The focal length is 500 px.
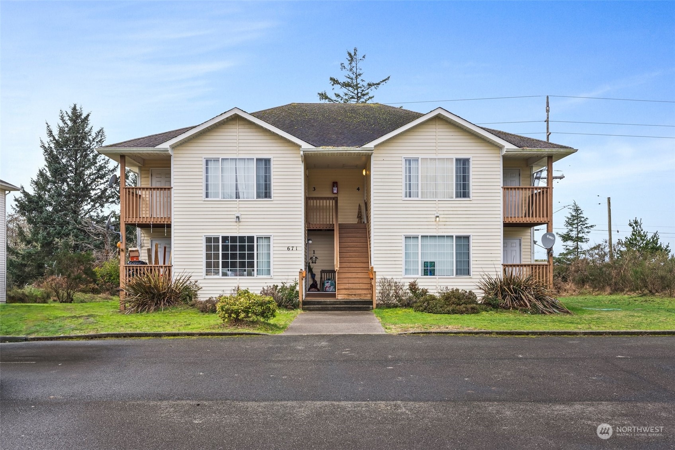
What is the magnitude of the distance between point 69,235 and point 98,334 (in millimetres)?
29766

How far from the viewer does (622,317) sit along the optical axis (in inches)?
591

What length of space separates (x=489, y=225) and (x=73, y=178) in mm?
34290

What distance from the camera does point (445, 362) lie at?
884 cm

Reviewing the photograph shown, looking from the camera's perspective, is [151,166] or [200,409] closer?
[200,409]

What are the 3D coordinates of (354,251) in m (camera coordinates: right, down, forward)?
(0.66, 1.00, 19.31)

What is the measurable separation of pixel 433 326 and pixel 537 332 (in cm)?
246

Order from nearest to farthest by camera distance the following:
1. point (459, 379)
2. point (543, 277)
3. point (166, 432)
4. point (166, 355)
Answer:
point (166, 432) < point (459, 379) < point (166, 355) < point (543, 277)

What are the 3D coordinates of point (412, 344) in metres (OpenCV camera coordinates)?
(1.59, 2.53, 10.65)

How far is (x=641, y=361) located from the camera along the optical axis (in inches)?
353

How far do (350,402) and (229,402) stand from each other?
1.58 m

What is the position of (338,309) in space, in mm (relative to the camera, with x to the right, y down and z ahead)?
(33, 2843, 16828)

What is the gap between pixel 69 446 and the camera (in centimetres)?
512

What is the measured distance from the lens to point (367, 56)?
45.1m

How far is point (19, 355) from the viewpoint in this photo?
991 centimetres

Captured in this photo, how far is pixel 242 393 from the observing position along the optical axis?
7023mm

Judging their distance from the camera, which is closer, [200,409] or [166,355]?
[200,409]

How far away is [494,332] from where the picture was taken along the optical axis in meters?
12.0

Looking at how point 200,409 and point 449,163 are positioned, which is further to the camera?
point 449,163

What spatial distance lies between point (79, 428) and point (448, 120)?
15.5 meters

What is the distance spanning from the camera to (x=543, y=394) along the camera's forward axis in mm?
6922

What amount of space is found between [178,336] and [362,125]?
12.5 metres

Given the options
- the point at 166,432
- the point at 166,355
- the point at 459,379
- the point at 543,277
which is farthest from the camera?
the point at 543,277
